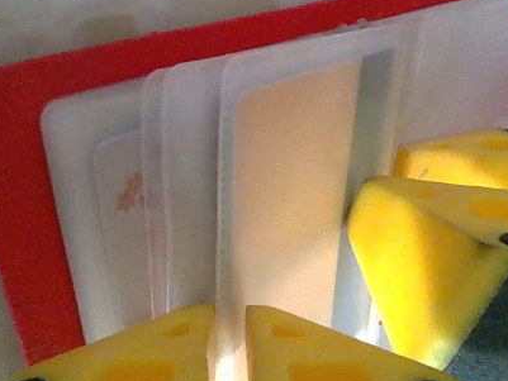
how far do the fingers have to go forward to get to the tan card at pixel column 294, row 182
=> approx. 2.1 centimetres
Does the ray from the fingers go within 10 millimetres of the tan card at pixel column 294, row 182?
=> no
